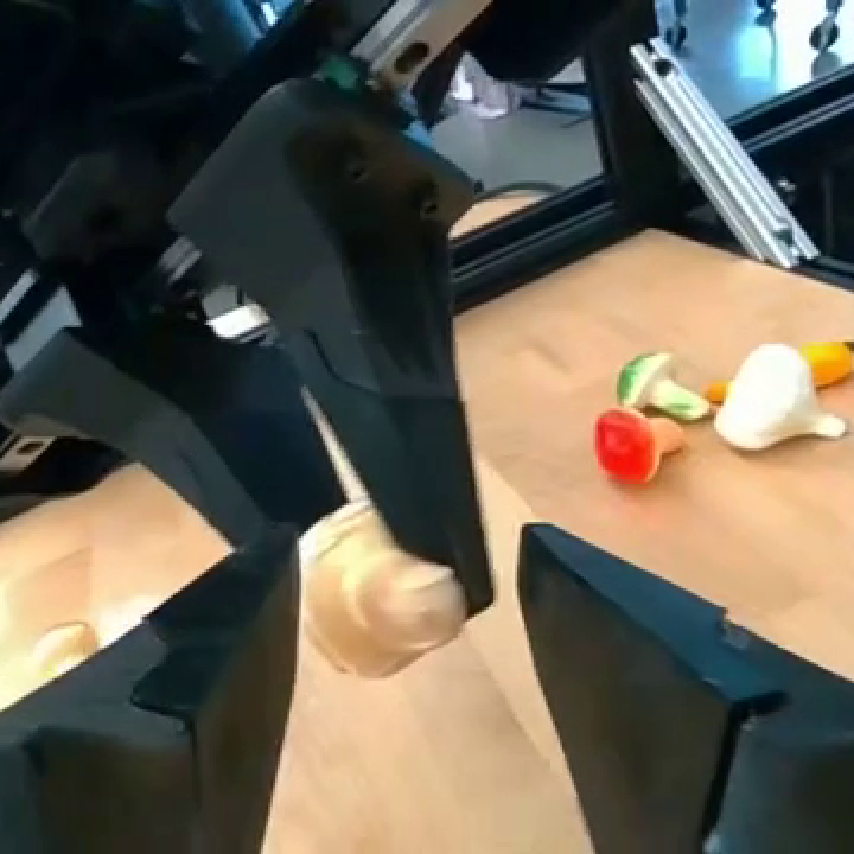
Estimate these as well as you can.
the red mushroom at (634, 437) offset from fingertips along pointing direction	17.1 cm
the red mushroom at (634, 437) side relative to gripper (left/right)	right
